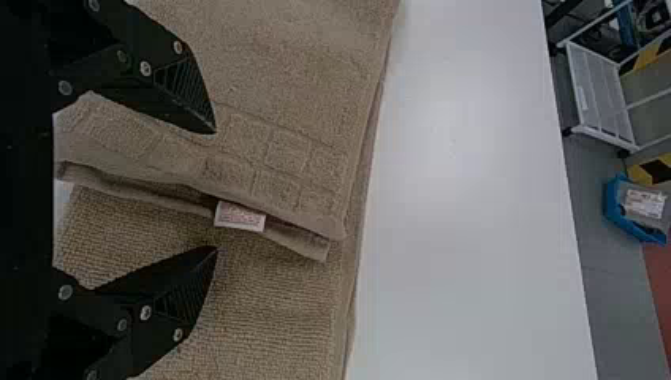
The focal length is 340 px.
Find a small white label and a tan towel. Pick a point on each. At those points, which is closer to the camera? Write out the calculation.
Small white label: pixel (233, 217), depth ≈ 19.5 cm
Tan towel: pixel (290, 54), depth ≈ 24.7 cm
Comparison: 19.5 < 24.7
Closer: small white label
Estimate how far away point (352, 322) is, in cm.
21.2
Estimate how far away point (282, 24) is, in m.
0.254
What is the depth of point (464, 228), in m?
0.268
